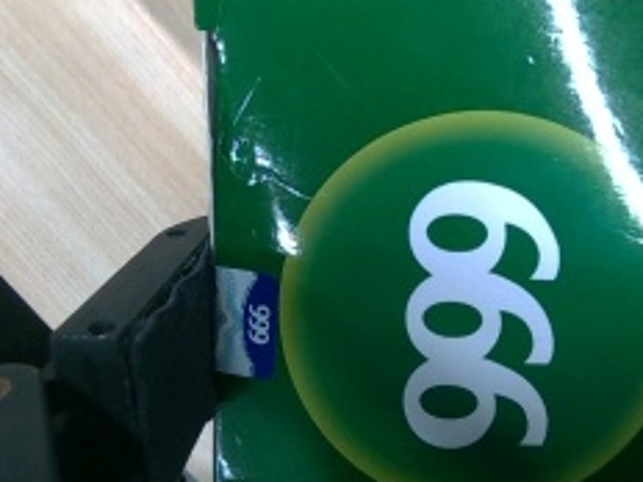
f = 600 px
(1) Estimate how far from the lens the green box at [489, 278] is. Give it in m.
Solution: Around 0.080 meters
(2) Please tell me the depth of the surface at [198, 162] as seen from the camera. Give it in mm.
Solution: Around 233 millimeters
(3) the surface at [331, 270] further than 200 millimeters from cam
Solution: Nope
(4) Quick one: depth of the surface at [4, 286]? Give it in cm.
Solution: Around 33.4 centimeters
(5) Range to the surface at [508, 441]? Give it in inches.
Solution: Around 3.3 inches
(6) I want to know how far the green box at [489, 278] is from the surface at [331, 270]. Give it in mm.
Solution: Around 22 millimeters
